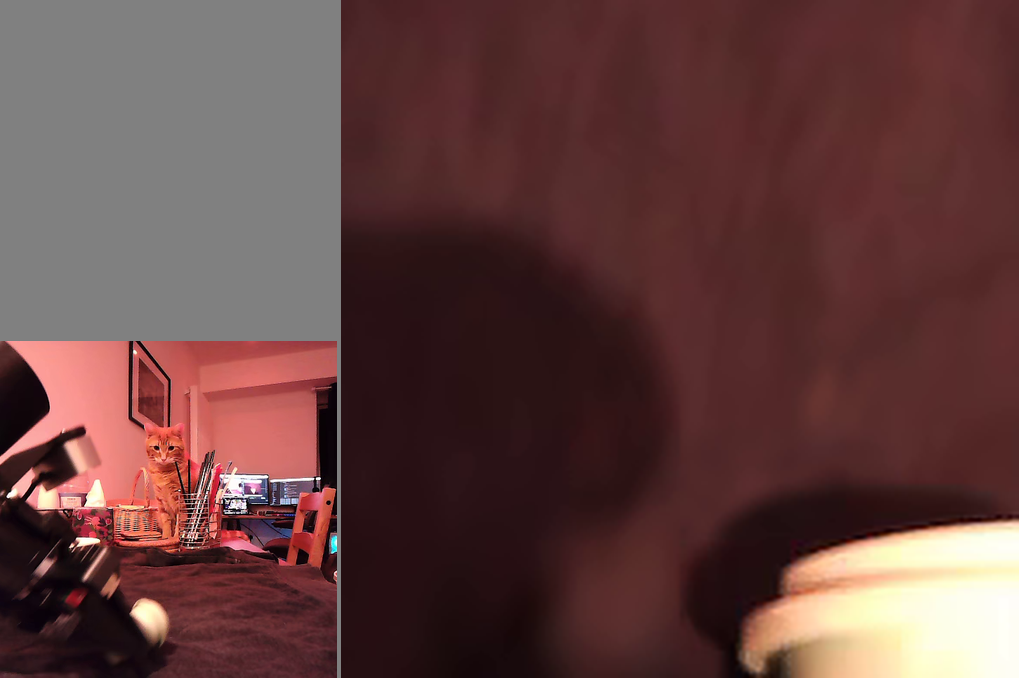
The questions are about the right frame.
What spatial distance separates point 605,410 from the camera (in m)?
0.156

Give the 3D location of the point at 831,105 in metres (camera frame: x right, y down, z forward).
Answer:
(0.017, -0.026, 0.174)

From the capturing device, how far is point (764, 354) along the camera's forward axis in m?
0.159

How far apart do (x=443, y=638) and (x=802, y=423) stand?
4.0cm

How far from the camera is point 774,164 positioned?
0.170 m

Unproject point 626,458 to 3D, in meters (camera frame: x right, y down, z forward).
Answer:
(-0.005, 0.012, 0.154)

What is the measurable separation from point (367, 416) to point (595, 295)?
0.083 ft

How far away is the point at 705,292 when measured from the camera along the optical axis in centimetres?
16.2

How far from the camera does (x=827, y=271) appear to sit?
0.163 meters

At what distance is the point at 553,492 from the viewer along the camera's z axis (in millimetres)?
152

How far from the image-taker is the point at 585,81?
0.574 feet

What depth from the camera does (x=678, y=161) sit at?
0.558ft

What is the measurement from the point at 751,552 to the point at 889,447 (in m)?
0.018

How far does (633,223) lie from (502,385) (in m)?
0.023

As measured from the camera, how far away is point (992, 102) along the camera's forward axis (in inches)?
6.84

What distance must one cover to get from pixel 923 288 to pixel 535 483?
0.045 metres

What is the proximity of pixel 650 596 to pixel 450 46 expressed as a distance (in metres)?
0.066

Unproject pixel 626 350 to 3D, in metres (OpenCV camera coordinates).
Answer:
(-0.005, 0.001, 0.159)
